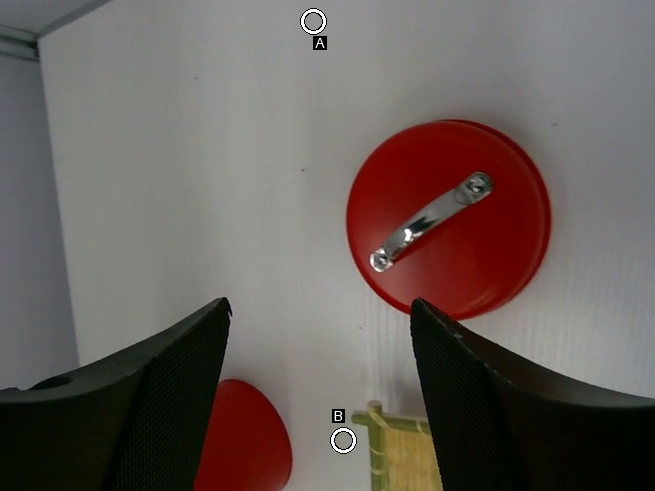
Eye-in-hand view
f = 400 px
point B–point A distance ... 29 centimeters
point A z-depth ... 25 centimeters
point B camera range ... 29 centimeters
